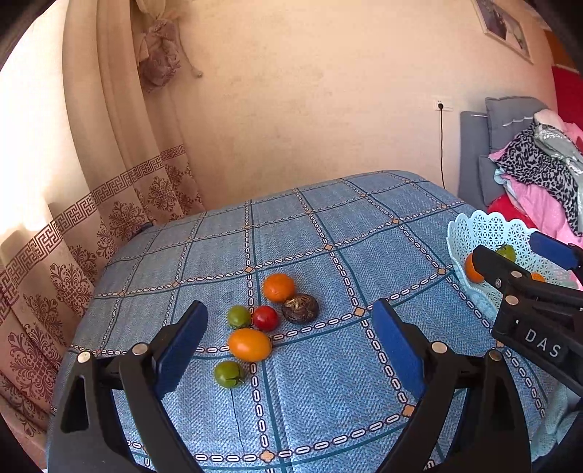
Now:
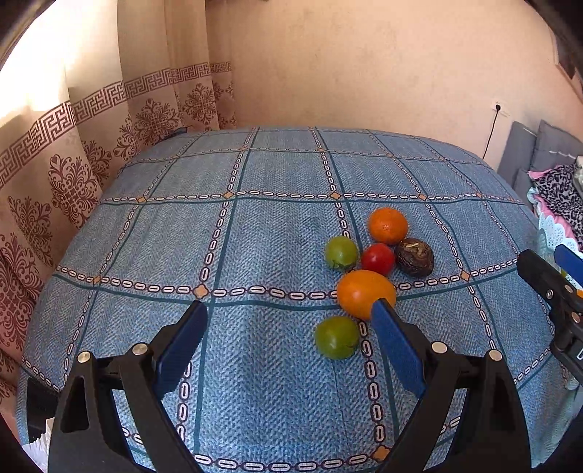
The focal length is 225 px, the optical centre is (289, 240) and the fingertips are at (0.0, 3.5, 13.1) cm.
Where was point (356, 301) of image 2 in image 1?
[237, 350]
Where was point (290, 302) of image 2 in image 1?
[207, 354]
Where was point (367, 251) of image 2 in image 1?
[255, 313]
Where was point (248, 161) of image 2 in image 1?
[190, 252]
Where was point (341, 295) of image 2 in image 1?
[230, 347]
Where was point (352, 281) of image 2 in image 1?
[235, 338]
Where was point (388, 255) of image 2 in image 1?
[270, 313]
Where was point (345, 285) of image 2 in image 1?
[231, 340]
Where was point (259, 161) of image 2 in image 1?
[197, 250]
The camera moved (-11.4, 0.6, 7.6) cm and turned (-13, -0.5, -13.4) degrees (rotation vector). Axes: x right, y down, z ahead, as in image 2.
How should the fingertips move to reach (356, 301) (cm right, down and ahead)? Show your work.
In image 1: (237, 350)
Lens distortion: too large to triangulate
Depth ≈ 14.2 cm
Right of the camera ≈ 4.5 cm
Down from the camera ≈ 4.1 cm
Offset = (right, down, depth) − fingertips = (4.5, 4.1, 14.2) − (0.0, 3.5, 13.1) = (4.5, 0.6, 1.1) cm
Would the fingertips close on that exact spot? maybe
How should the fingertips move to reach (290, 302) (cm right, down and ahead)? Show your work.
In image 1: (207, 354)
Lens distortion: too large to triangulate
Depth ≈ 16.6 cm
Right of the camera = (x − centre x) × depth / focal length = (290 − 289) × 16.6 / 225 = 0.1 cm
Down from the camera = (y − centre y) × depth / focal length = (302 − 240) × 16.6 / 225 = 4.6 cm
Offset = (right, down, depth) − fingertips = (0.1, 4.6, 16.6) − (0.0, 3.5, 13.1) = (0.1, 1.1, 3.5) cm
Would the fingertips close on that exact spot? no
